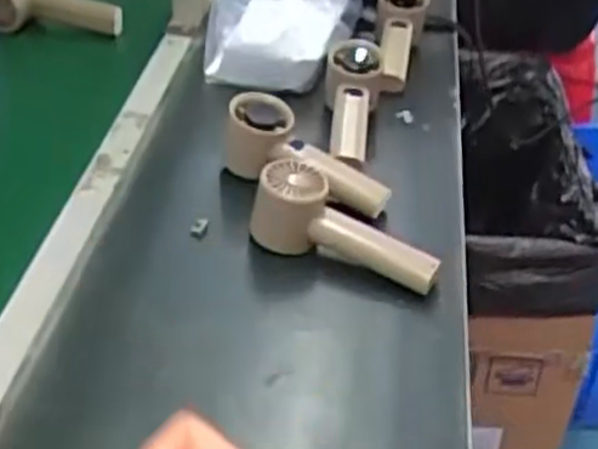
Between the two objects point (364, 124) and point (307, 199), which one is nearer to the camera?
point (307, 199)

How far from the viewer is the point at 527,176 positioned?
1.141m

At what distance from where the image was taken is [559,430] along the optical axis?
1.110 meters

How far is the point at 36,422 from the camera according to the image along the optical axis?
0.531 metres

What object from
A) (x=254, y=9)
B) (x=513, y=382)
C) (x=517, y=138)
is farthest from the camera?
(x=517, y=138)

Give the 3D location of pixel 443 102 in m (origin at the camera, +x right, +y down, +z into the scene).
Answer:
(0.153, -0.128, 0.905)

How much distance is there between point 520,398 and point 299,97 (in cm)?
49.3

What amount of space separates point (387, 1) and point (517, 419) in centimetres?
55.6

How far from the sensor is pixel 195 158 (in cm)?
77.0

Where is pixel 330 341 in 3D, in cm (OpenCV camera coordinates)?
(2.3, 8.5, 61.5)

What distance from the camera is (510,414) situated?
1098mm

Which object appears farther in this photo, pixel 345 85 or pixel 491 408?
pixel 491 408

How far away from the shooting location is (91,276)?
649 mm

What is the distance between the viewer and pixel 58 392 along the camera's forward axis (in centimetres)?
54.6

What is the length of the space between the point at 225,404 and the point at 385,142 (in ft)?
1.263

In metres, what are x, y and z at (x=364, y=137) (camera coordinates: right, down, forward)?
(0.065, -0.085, 0.843)

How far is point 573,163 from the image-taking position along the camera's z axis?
3.530ft

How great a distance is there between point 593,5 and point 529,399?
84.7 cm

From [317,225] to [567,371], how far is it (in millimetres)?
531

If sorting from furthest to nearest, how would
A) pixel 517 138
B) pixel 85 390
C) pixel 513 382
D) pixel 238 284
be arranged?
pixel 517 138 > pixel 513 382 > pixel 238 284 > pixel 85 390

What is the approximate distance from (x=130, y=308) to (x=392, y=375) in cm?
19.5

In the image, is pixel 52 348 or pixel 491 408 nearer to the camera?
pixel 52 348

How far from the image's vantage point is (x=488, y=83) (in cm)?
130.0
